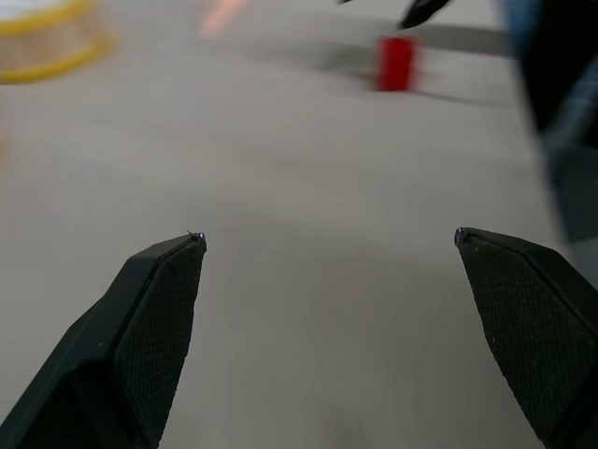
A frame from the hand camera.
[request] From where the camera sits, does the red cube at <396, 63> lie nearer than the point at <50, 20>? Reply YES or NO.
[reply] YES
